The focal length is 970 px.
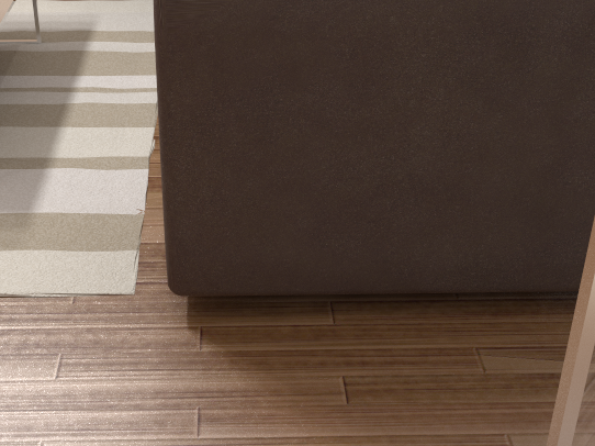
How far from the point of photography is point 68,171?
2.66m

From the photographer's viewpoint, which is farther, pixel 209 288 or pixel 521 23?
pixel 209 288

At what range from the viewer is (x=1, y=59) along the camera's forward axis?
3.36m

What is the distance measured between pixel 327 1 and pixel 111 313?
0.83 metres

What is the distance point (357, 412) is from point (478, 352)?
32 centimetres

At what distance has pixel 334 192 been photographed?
195 centimetres

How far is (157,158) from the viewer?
108 inches

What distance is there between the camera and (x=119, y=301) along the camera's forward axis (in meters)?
2.15

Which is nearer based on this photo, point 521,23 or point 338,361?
point 521,23

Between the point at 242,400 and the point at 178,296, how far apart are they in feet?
1.25

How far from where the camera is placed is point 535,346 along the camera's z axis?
2.06 metres

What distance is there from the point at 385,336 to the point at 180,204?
0.52m

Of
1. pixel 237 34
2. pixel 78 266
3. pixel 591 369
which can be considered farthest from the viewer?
pixel 78 266

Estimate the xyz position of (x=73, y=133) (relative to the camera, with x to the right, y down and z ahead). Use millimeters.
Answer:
(-669, -267, 2870)

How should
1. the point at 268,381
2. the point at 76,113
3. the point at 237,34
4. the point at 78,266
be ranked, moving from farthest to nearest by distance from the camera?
1. the point at 76,113
2. the point at 78,266
3. the point at 268,381
4. the point at 237,34

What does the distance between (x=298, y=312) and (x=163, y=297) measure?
306 mm

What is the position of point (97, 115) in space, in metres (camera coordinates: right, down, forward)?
(-0.62, -0.33, 2.99)

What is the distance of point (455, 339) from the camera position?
6.79ft

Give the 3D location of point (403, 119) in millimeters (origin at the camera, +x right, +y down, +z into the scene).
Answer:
(202, -199, 1881)

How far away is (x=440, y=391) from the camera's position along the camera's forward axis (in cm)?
193

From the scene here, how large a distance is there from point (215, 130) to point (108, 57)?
5.50 feet

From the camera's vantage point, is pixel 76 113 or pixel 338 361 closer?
pixel 338 361

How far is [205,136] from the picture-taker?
1.87 m
